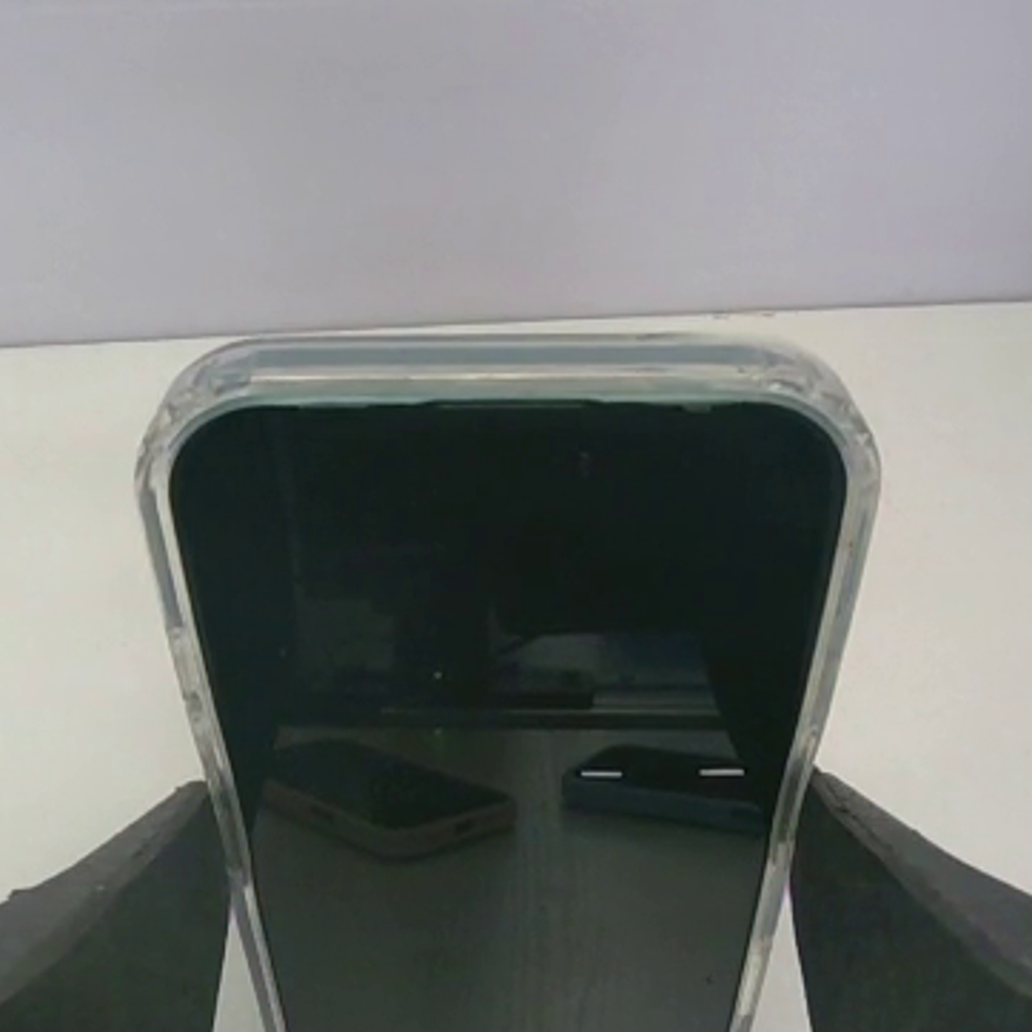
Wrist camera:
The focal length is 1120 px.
Q: What's the z-distance of the phone at (x=391, y=805) from the camera, in cm?
A: About 13.6 cm
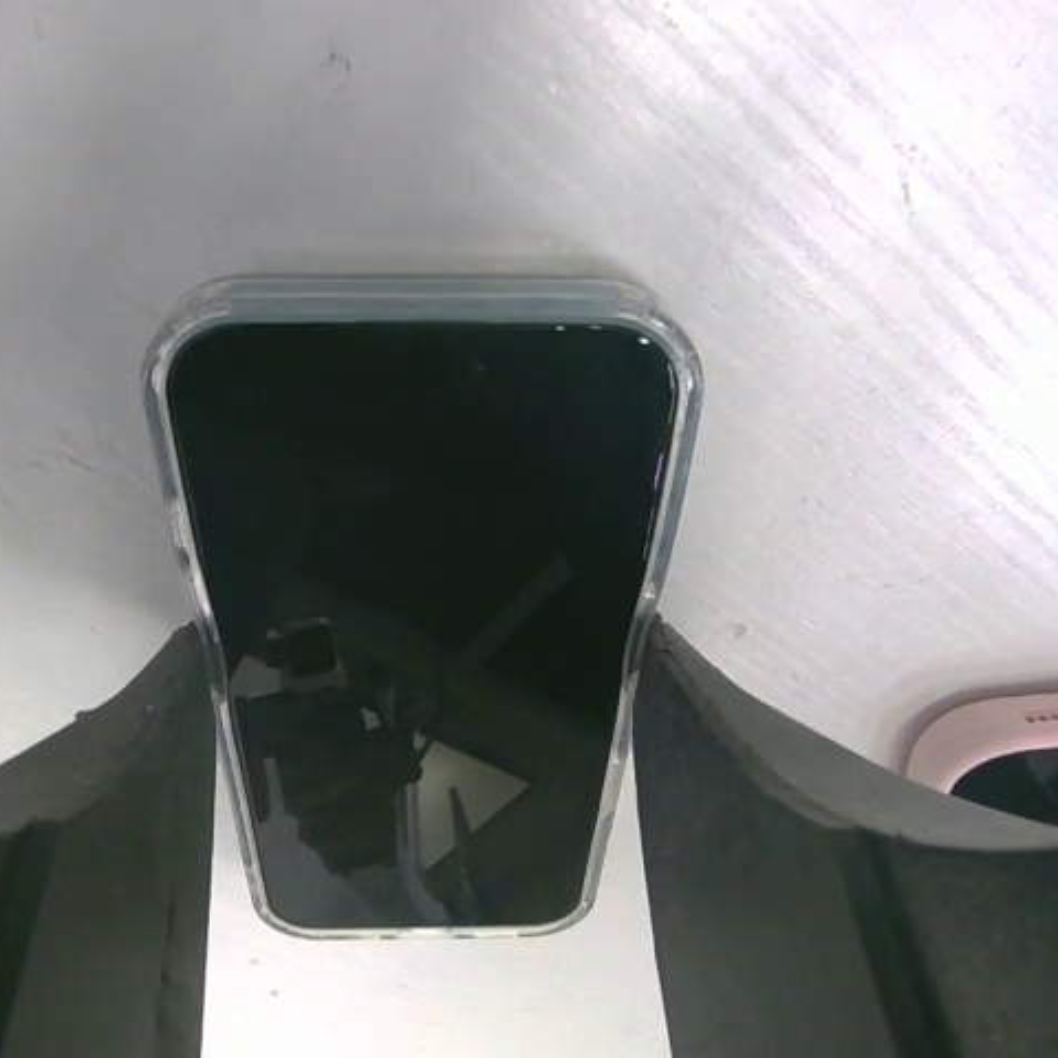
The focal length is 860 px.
Q: What's the z-distance of the phone at (x=426, y=472) from the camera, in cm?
A: About 12.3 cm
